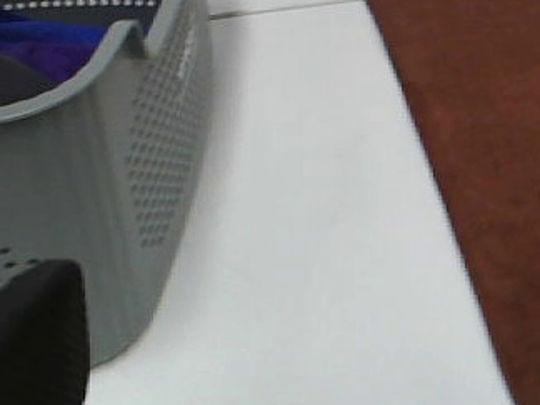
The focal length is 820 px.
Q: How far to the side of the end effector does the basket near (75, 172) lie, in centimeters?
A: 11.0 centimeters to the left.
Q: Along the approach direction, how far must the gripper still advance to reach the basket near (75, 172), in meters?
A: ~0.237 meters.
